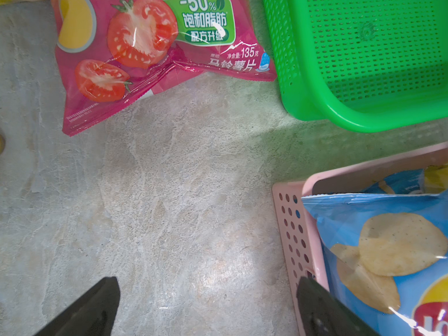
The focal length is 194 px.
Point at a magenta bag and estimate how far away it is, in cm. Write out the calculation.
Pixel: (149, 46)
Endpoints: (58, 64), (259, 44)
Apparent span = sqrt((259 - 58)**2 + (64 - 44)**2) = 202 px
True span ~ 16.5 cm
Depth = focal length * true span / apparent span = 194 * 16.5 / 202 = 15.8 cm
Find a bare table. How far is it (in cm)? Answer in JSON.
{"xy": [149, 203], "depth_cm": 22.6}
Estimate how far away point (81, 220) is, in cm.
21.3
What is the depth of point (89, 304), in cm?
7.3
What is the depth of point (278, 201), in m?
0.237
